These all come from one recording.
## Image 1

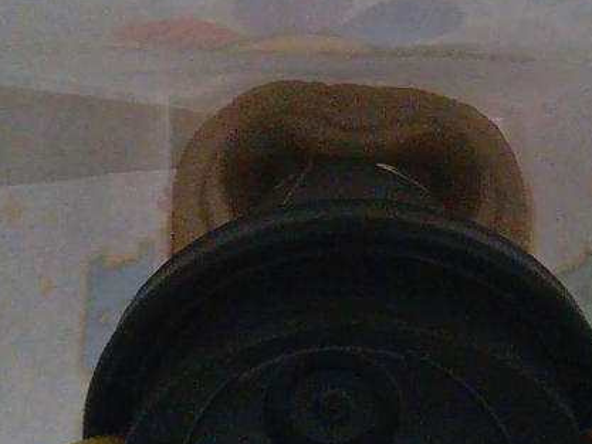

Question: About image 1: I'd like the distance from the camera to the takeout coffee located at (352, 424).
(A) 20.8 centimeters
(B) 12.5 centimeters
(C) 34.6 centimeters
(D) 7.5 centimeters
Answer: D

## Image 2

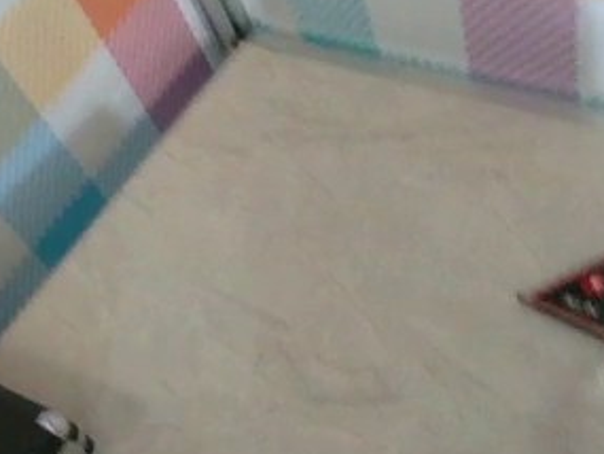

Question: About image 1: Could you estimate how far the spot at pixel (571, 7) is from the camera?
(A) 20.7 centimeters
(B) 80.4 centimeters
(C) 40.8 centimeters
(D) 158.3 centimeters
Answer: A

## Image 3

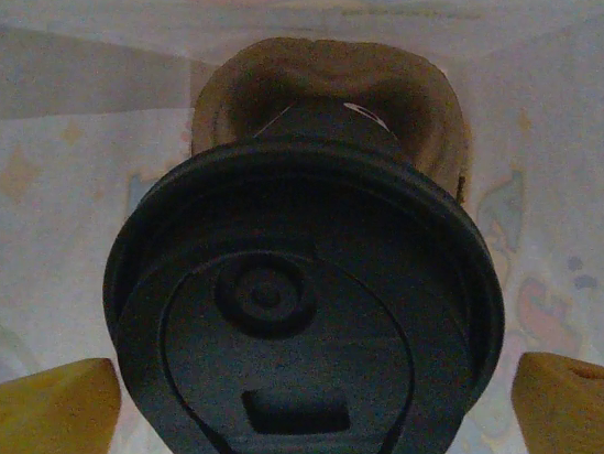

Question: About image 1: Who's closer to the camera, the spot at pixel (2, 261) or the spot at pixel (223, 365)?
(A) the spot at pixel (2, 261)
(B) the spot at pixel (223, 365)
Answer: B

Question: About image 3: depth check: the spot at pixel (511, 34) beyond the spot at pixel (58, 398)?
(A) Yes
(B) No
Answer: A

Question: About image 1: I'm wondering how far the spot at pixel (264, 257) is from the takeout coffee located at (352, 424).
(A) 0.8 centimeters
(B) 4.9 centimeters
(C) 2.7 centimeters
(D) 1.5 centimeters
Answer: C

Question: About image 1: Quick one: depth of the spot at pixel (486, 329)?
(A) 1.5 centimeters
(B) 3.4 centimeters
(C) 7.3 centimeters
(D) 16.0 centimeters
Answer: C

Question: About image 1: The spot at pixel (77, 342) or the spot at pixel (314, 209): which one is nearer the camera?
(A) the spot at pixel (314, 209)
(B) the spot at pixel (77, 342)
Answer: A

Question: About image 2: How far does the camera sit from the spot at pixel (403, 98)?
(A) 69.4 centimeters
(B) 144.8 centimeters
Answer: A

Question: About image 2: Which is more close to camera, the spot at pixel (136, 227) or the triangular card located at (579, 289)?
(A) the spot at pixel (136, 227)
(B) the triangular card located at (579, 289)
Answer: B

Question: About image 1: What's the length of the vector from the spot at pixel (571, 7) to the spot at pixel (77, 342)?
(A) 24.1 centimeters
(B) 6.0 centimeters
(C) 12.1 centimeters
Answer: A

